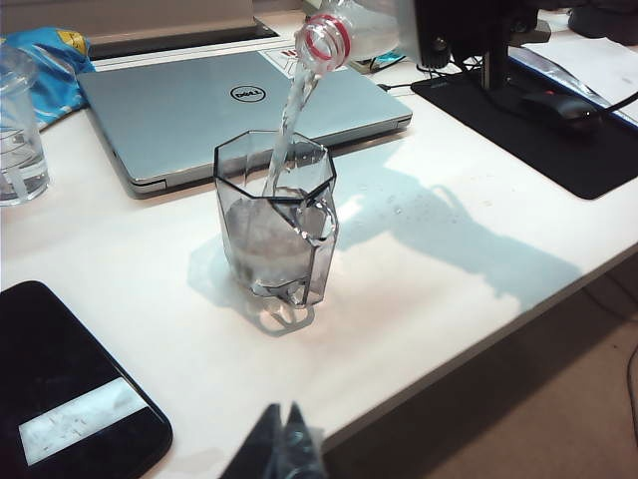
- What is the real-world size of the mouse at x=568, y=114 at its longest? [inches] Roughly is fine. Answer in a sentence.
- I'd guess 4 in.
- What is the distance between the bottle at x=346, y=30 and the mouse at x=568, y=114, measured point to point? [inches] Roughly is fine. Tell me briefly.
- Just about 16 in.
